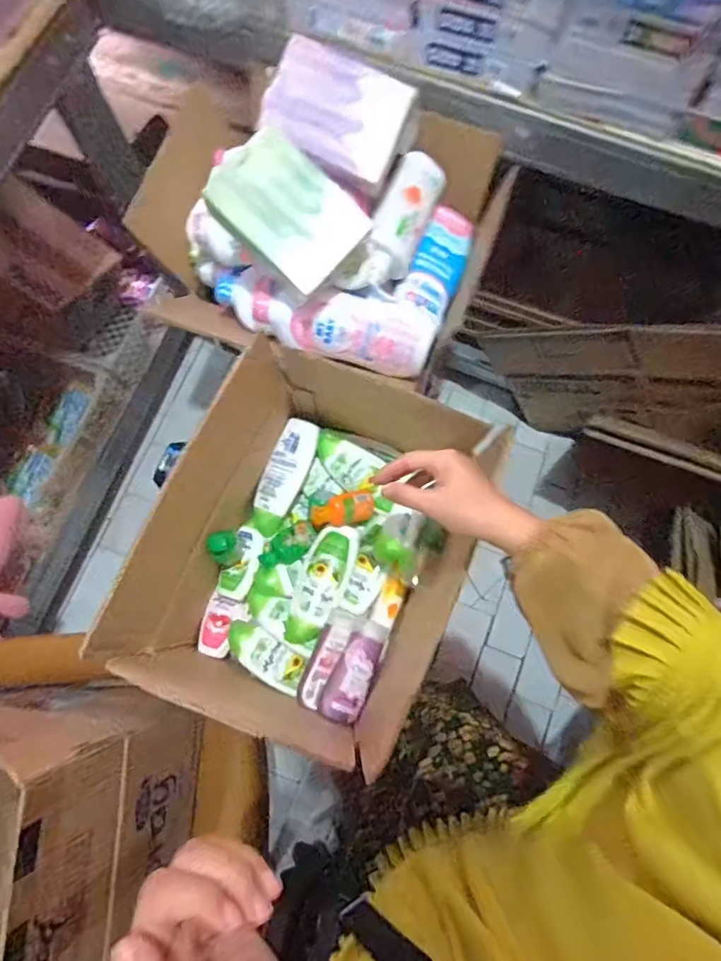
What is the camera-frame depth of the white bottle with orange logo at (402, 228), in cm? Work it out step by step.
Edge pixels: (422, 152), (361, 290)
Real span across the line of sight ~ 20.0 cm
Span in the image = sqrt((422 - 361)**2 + (290 - 152)**2) = 151 px
Focal length ~ 510 px
Depth = focal length * real span / span in the image = 510 * 20.0 / 151 = 67.5 cm
